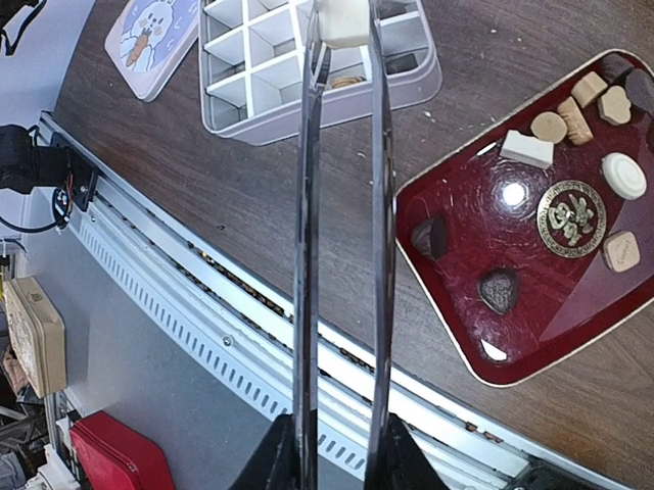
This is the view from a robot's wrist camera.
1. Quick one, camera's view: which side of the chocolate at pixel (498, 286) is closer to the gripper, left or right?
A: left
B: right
A
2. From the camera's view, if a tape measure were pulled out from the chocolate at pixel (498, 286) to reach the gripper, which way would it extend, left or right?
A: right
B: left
B
